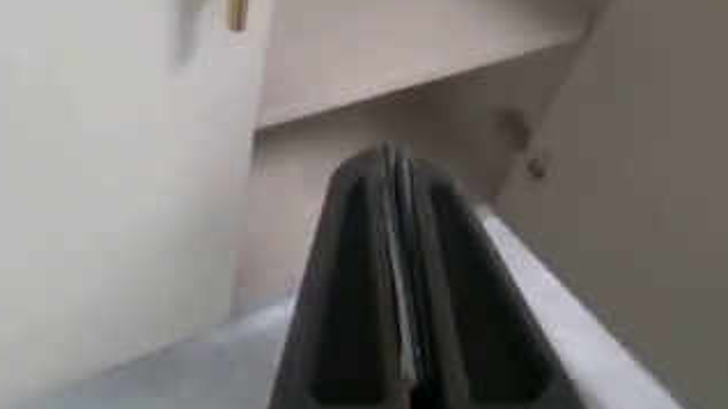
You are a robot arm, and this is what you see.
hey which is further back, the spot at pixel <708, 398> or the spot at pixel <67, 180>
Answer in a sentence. My answer is the spot at pixel <708, 398>.
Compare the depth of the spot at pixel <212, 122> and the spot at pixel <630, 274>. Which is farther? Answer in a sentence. The spot at pixel <630, 274> is farther.
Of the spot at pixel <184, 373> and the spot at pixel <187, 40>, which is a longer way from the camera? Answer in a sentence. It would be the spot at pixel <184, 373>.
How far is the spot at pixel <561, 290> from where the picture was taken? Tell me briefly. 104 cm.
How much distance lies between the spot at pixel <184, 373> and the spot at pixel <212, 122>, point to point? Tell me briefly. Roughly 45 cm.
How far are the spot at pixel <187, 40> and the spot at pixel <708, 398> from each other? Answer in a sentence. They're about 72 cm apart.
